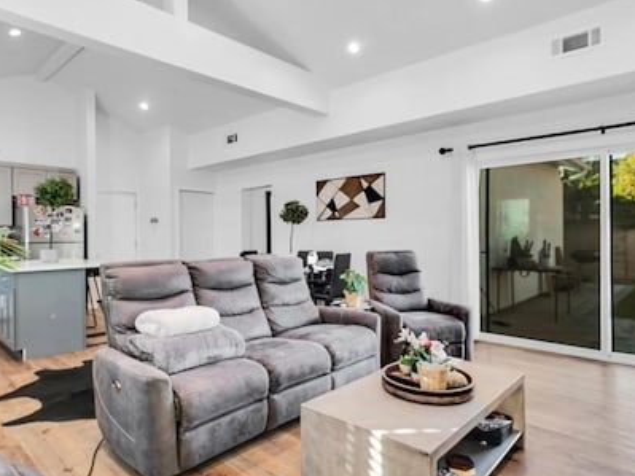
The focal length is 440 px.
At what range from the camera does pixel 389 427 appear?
72.8 inches

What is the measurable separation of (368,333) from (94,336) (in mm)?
3360

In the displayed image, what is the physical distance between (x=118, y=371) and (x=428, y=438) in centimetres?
154

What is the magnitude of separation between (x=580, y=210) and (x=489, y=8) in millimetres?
2072

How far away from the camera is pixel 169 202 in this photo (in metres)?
7.40

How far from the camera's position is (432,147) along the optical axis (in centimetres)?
521

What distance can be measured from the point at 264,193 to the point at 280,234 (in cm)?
113

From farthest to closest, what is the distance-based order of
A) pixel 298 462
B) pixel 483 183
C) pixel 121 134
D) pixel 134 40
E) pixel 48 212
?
pixel 121 134 → pixel 48 212 → pixel 483 183 → pixel 134 40 → pixel 298 462

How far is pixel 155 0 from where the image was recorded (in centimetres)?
453

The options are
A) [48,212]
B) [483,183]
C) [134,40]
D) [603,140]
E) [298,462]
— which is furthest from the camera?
[48,212]

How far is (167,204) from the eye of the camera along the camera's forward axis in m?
7.42

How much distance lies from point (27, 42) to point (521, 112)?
5.44 metres

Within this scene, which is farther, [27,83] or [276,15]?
[27,83]

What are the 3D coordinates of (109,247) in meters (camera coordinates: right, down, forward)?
(-3.63, 0.16, 7.58)

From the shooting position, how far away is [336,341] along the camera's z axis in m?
3.08

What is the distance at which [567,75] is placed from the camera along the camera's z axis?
143 inches

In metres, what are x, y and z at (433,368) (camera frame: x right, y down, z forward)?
(0.55, 0.62, 2.16)

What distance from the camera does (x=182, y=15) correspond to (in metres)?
3.62

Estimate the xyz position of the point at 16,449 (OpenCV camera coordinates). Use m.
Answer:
(-1.71, 1.20, 2.47)

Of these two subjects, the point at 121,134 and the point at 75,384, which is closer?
the point at 75,384

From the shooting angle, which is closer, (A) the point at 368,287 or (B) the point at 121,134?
(A) the point at 368,287

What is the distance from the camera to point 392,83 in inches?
186

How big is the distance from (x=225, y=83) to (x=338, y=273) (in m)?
2.41
